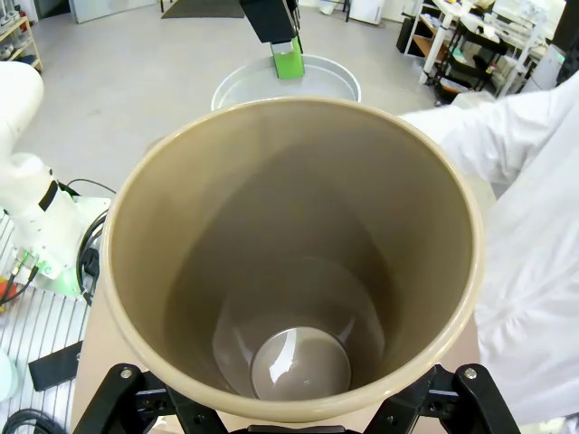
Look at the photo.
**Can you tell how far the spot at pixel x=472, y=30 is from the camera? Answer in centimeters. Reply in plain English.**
Roughly 176.4 centimetres from the viewpoint.

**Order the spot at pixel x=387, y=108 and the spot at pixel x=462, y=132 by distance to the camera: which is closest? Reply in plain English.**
The spot at pixel x=462, y=132 is closest.

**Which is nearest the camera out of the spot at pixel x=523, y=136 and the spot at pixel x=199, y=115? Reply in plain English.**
The spot at pixel x=523, y=136.

